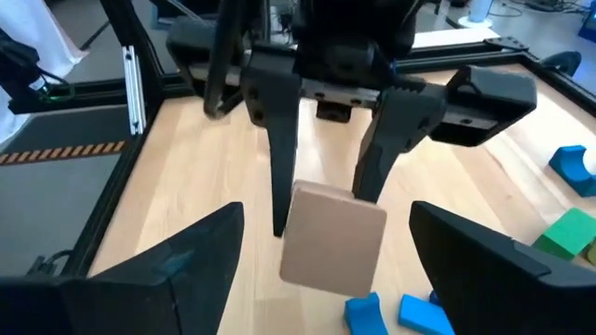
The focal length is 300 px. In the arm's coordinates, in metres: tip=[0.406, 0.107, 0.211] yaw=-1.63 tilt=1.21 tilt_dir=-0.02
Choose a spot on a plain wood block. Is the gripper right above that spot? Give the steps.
Plain wood block: pixel (336, 222)
Going straight down, the gripper lands at: (325, 216)
Offset right in the picture ≈ 0.003 m
Offset up in the picture ≈ -0.010 m
Picture right, in the arm's axes = (cos(yaw), sin(yaw)) = (cos(-1.63), sin(-1.63)) = (-0.059, -0.998)
Picture up, in the arm's axes = (-sin(yaw), cos(yaw)) = (0.998, -0.059)
Move = offset right · picture right + offset up · picture up = 0.003 · (-0.059, -0.998) + (-0.010) · (0.998, -0.059) = (-0.010, -0.002) m
New position = tip + move = (0.406, 0.107) + (-0.010, -0.002) = (0.396, 0.105) m
Distance to move = √((-0.010)² + (-0.002)²) = 0.010 m
Lined up (within 0.02 m)? 0.010 < 0.02, so yes
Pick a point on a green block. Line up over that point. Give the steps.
Green block: pixel (568, 236)
Going straight down, the gripper lands at: (325, 216)
Offset right in the picture ≈ 0.237 m
Offset up in the picture ≈ 0.105 m (measured in the arm's xy plane; from this camera angle, the point appears below the landing spot)
Picture right, in the arm's axes = (cos(yaw), sin(yaw)) = (cos(-1.63), sin(-1.63)) = (-0.059, -0.998)
Picture up, in the arm's axes = (-sin(yaw), cos(yaw)) = (0.998, -0.059)
Move = offset right · picture right + offset up · picture up = 0.237 · (-0.059, -0.998) + 0.105 · (0.998, -0.059) = (0.091, -0.243) m
New position = tip + move = (0.406, 0.107) + (0.091, -0.243) = (0.497, -0.136) m
Distance to move = √(0.091² + (-0.243)²) = 0.259 m
Lined up to begin with (within 0.02 m)? 0.259 ≥ 0.02, so no
